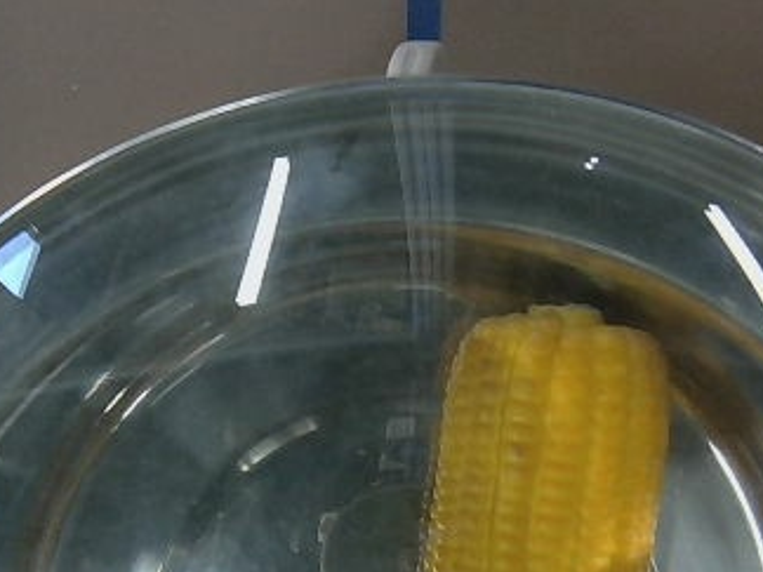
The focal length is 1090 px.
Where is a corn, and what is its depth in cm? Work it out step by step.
Position in the image: (556, 406)
Opposite edges: (433, 490), (655, 518)
Size in pixels = √((655 - 433)² + (518 - 490)²) = 224 px
Real size ≈ 4.9 cm
Distance from the camera = focal length × real size / size in pixels = 1090 × 4.9 / 224 = 23.8 cm
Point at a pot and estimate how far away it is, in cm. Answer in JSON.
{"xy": [104, 495], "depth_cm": 24.5}
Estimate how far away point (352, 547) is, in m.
0.292
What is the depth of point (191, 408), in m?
0.249
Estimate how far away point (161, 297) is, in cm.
21.0
